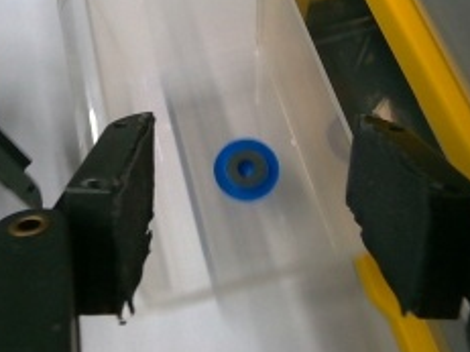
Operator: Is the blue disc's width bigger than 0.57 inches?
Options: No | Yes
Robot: Yes
